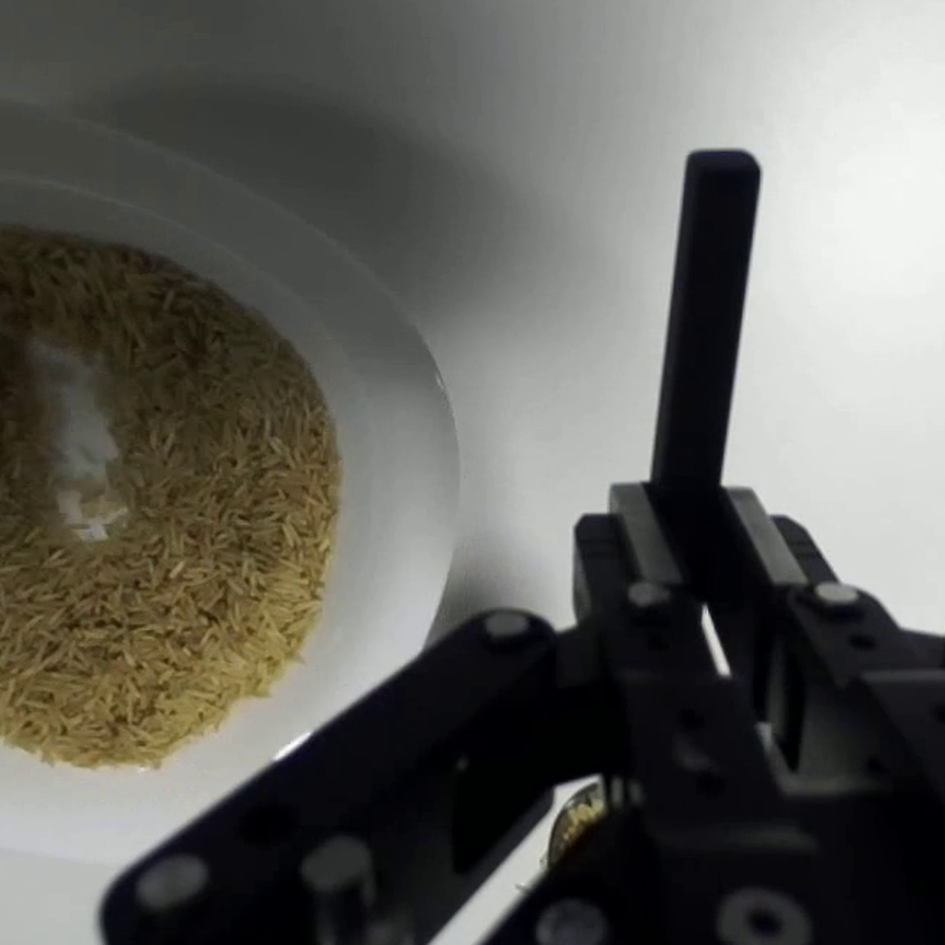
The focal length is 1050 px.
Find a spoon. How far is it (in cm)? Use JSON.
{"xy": [710, 321], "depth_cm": 15.8}
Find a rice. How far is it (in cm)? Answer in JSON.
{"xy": [191, 574], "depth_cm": 30.9}
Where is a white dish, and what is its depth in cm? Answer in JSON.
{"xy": [386, 503], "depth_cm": 30.1}
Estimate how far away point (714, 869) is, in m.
0.079
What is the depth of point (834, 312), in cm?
30.4
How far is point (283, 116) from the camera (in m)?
0.279
